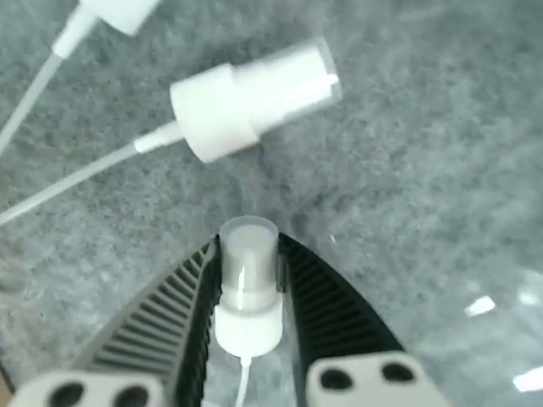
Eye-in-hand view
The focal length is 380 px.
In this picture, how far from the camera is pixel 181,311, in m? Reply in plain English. Pixel 181,311 has a depth from the camera of 0.096 m.
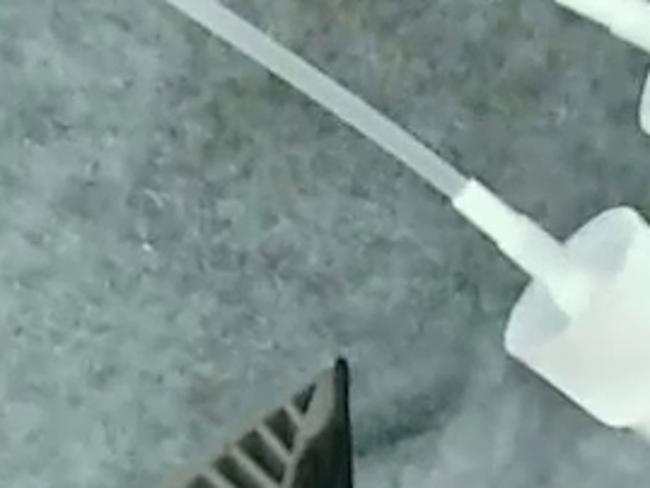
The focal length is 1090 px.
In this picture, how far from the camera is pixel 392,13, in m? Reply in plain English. Pixel 392,13 has a depth from the camera of 0.133 m.
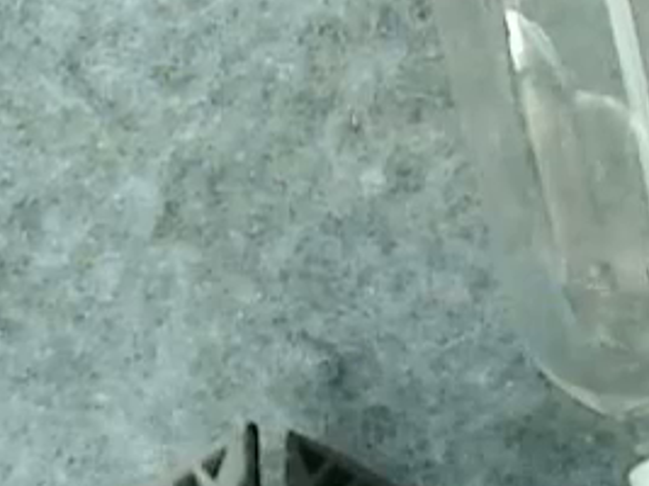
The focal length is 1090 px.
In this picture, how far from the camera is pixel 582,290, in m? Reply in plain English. Pixel 582,290 has a depth from the camera of 0.146 m.
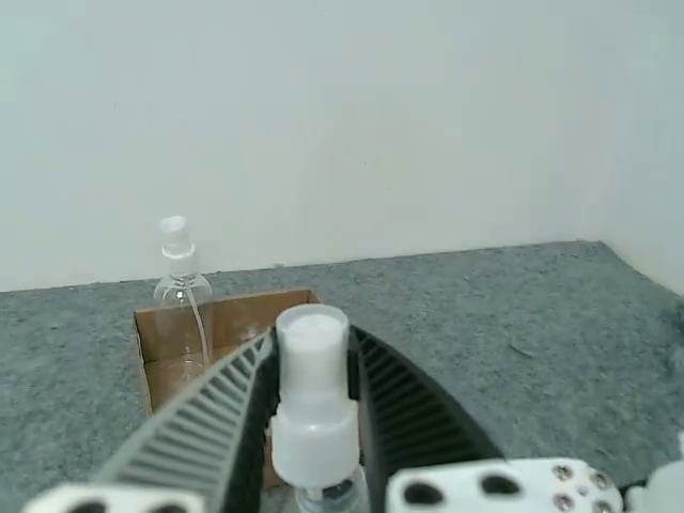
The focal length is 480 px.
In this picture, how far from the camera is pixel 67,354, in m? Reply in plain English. Pixel 67,354 has a depth from the camera of 0.431 m.
